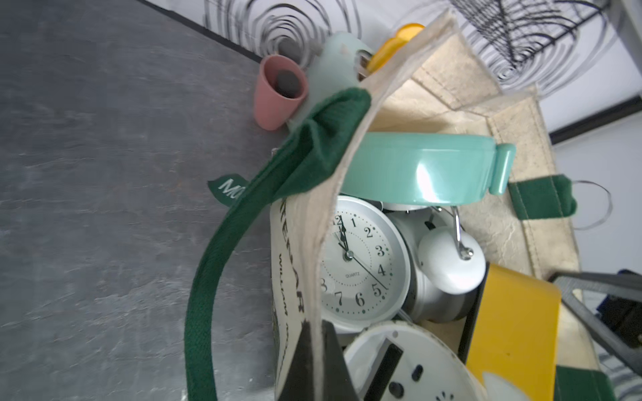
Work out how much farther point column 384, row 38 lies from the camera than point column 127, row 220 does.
roughly 173 mm
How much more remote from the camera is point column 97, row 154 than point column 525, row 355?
roughly 108 mm
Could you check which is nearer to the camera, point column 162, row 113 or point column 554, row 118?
point column 162, row 113
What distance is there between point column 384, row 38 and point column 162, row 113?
roughly 442 mm
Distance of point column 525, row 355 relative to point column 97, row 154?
roughly 517 mm
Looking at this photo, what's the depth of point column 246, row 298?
roughly 338 mm
